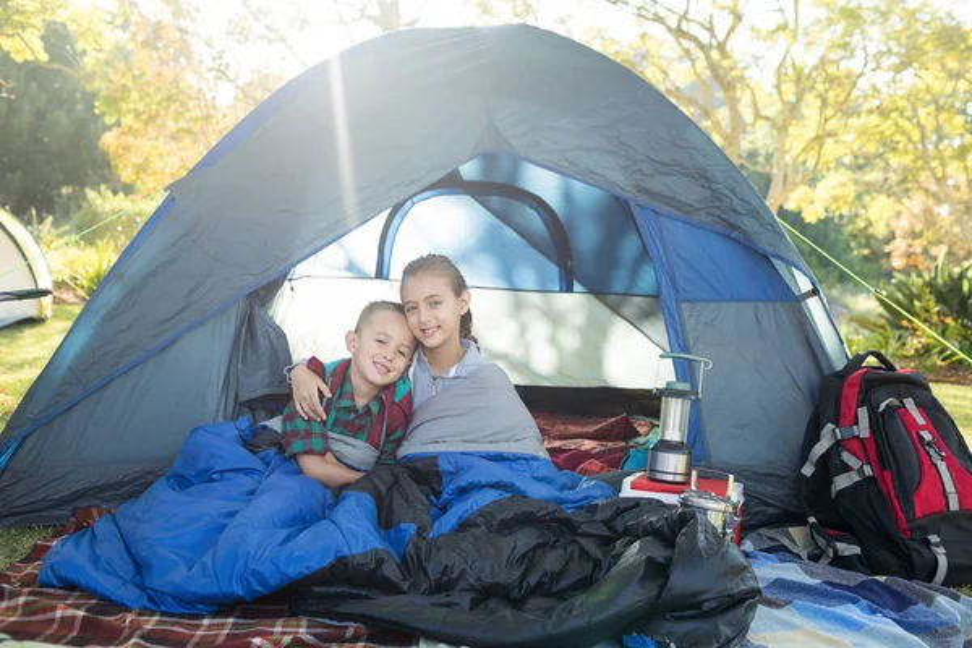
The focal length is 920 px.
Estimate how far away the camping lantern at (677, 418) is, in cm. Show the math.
Edges: (686, 353), (670, 483)
True size ~ 38.6 cm
Size in the image = sqrt((686 - 670)**2 + (483 - 353)**2) = 131 px
Distance from the camera = focal length * true size / size in the image = 920 * 38.6 / 131 = 271.1 cm
